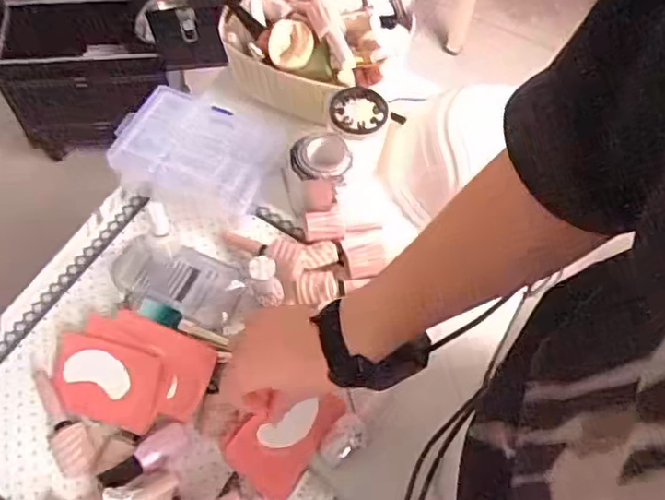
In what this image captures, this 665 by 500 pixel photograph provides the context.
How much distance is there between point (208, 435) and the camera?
22.50 inches

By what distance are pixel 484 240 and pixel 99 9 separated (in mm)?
1251

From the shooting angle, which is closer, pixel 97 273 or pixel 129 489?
pixel 129 489

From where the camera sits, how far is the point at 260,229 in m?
0.69

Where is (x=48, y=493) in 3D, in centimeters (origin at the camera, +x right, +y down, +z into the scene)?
(-24.7, 21.1, 55.1)

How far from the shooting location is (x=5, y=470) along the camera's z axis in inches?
21.99

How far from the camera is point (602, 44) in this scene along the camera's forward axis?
324 millimetres

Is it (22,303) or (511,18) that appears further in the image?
(511,18)

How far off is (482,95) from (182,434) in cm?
45.3

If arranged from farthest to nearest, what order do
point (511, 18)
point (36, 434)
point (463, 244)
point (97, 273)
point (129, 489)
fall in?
point (511, 18) > point (97, 273) > point (36, 434) > point (129, 489) > point (463, 244)

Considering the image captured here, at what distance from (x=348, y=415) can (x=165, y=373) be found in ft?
0.56

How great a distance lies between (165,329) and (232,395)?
10.6cm

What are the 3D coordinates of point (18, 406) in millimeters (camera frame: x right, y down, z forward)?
(-290, 144, 585)

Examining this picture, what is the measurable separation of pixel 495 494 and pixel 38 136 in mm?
1377

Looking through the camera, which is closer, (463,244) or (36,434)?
(463,244)

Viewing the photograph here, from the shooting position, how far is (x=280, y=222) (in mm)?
688

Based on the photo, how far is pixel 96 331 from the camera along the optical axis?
0.58 m

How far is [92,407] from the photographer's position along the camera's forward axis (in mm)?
582

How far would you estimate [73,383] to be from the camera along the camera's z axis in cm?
58.5

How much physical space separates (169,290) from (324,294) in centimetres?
15.8

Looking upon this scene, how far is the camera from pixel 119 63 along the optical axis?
4.303 feet

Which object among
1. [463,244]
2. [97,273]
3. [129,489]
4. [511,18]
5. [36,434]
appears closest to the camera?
[463,244]

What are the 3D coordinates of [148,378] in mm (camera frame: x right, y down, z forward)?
(-166, 116, 573)
